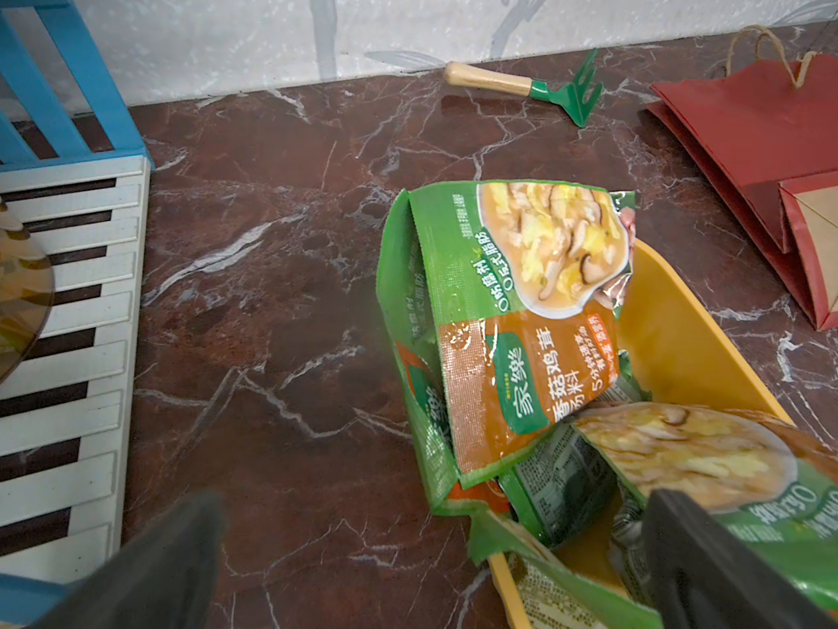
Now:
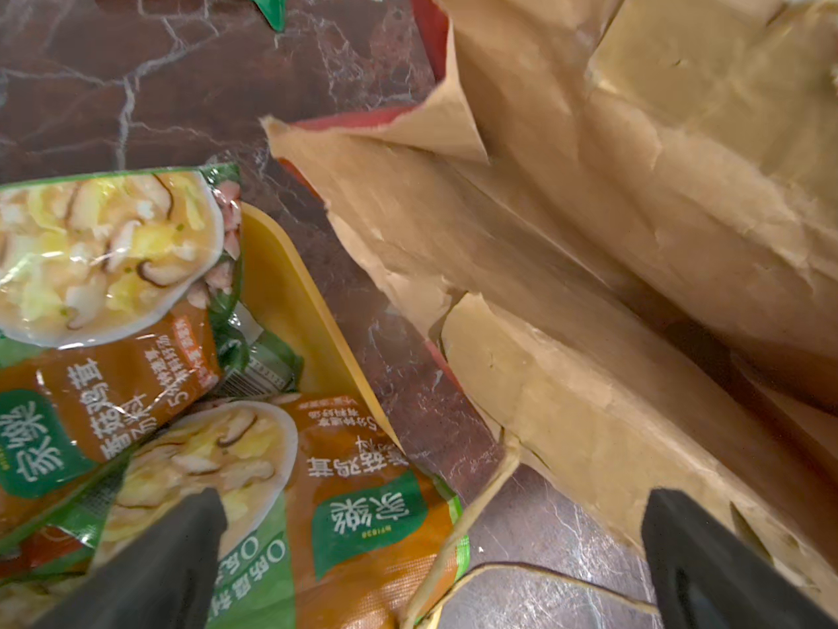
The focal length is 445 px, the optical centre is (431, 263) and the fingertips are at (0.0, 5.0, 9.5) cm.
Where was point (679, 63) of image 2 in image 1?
out of view
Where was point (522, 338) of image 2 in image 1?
out of view
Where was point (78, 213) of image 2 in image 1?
[555, 206]
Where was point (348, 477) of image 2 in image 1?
out of view
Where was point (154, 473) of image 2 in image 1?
[621, 433]
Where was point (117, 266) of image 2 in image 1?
[574, 253]
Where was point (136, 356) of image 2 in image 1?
[569, 337]
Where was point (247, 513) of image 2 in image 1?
[770, 468]
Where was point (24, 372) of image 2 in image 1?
[518, 321]
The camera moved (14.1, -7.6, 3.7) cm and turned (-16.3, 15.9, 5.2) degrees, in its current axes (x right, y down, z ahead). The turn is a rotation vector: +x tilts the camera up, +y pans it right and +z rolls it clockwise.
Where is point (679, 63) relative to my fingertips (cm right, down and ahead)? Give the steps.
In image 1: out of view, so can't triangulate
Depth by eye ≈ 12.2 cm
Right of the camera ≈ 6.8 cm
Down from the camera ≈ -5.1 cm
Offset = (right, down, depth) - fingertips = (6.8, -5.1, 12.2) - (0.0, 5.0, 9.5) = (6.8, -10.1, 2.7) cm
Would the fingertips close on that exact spot? no
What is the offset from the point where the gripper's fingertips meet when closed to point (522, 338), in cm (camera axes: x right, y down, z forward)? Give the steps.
In image 1: out of view, so can't triangulate
Depth by eye ≈ 12.7 cm
Right of the camera = (x - centre x) · depth / focal length = (522 - 431) · 12.7 / 445 = 2.6 cm
Down from the camera = (y - centre y) · depth / focal length = (338 - 263) · 12.7 / 445 = 2.1 cm
Offset = (right, down, depth) - fingertips = (2.6, 2.1, 12.7) - (0.0, 5.0, 9.5) = (2.6, -2.9, 3.2) cm
Would the fingertips close on that exact spot? no
